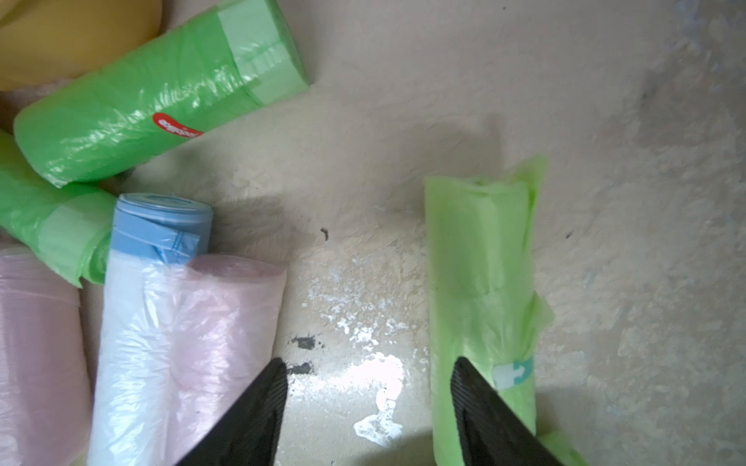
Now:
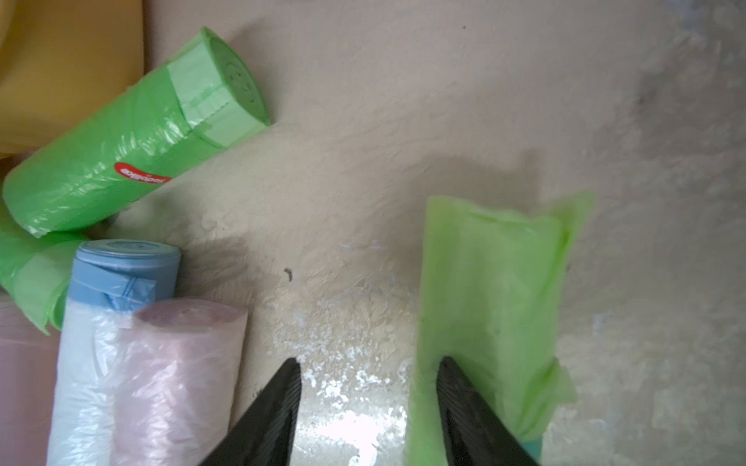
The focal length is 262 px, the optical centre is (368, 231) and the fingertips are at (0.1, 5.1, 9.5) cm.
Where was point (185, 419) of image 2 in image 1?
[244, 359]
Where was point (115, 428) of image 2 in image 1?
[175, 369]
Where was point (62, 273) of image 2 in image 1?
[94, 225]
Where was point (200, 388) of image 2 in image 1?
[256, 333]
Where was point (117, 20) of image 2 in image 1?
out of view
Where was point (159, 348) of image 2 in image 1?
[224, 296]
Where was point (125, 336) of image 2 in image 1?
[186, 285]
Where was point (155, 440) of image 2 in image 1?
[218, 377]
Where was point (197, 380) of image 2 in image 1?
[254, 326]
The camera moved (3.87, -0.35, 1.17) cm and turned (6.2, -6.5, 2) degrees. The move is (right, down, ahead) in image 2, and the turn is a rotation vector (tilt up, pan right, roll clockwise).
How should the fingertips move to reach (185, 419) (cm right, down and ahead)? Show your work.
Match in image 1: (244, 359)
Lens distortion: small
With the camera's turn undone = (244, 359) rotated by (-6.2, 6.5, -2) degrees = (277, 393)
Shift in x = 277 - 185 = 92 px
Pixels from centre = 277 - 368 = -91 px
Depth = (focal length * move right - pixels from centre * move ahead) / shift = (262 * 3.87 - (-91) * 1.17) / 92 = (1013.94 - (-106.47)) / 92 = 1120.41 / 92 = 12.2 cm
Right of the camera ~ -8.5 cm
Down from the camera ~ 8.2 cm
From the fingertips = (right, down, depth) - fingertips = (-8.5, 8.2, 12.2) - (0.1, 5.1, 9.5) = (-8.6, 3.1, 2.7) cm
Between the fingers? no
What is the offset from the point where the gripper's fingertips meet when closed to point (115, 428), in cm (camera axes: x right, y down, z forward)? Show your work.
Match in image 1: (175, 369)
Lens distortion: small
With the camera's turn undone = (175, 369) rotated by (-6.2, 6.5, -2) degrees = (212, 402)
Shift in x = 212 - 115 = 97 px
Pixels from centre = 212 - 368 = -156 px
Depth = (focal length * move right - pixels from centre * move ahead) / shift = (262 * 3.87 - (-156) * 1.17) / 97 = (1013.94 - (-182.52)) / 97 = 1196.46 / 97 = 12.3 cm
Right of the camera ~ -11.9 cm
Down from the camera ~ 8.7 cm
From the fingertips = (right, down, depth) - fingertips = (-11.9, 8.7, 12.3) - (0.1, 5.1, 9.5) = (-12.0, 3.6, 2.8) cm
Between the fingers? no
